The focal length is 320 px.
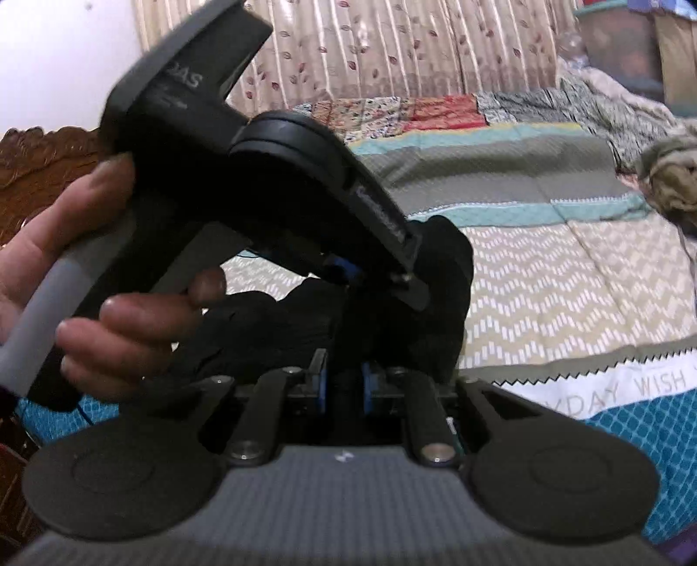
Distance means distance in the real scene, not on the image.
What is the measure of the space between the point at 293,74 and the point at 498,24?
92.4cm

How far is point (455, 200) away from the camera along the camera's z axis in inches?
21.92

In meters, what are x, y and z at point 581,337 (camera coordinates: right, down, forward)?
(0.216, 0.052, 0.231)

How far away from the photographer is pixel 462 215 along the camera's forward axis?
1.621 ft

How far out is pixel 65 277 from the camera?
0.080 metres

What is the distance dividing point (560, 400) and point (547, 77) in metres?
1.473

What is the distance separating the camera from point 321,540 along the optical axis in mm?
35

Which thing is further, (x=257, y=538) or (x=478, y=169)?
(x=478, y=169)

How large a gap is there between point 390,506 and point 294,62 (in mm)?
1512

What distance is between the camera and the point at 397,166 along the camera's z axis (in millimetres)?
660

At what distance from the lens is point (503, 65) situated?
103.1 cm

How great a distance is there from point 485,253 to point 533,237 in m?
0.084

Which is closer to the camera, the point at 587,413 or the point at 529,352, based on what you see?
the point at 587,413

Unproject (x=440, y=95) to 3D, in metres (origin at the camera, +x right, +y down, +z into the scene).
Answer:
(0.422, -0.791, 1.184)

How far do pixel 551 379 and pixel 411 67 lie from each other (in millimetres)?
1349

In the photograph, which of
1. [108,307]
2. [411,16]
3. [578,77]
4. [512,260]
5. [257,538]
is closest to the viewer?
[257,538]

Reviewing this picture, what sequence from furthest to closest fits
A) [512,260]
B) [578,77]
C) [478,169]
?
[578,77]
[478,169]
[512,260]

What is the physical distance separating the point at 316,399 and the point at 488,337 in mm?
232

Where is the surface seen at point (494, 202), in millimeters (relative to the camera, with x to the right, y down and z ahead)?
(268, -135, 513)

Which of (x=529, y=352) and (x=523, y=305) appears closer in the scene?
(x=529, y=352)

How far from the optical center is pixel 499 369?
0.784ft

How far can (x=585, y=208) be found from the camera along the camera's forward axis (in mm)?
417

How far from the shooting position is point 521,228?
0.426 meters
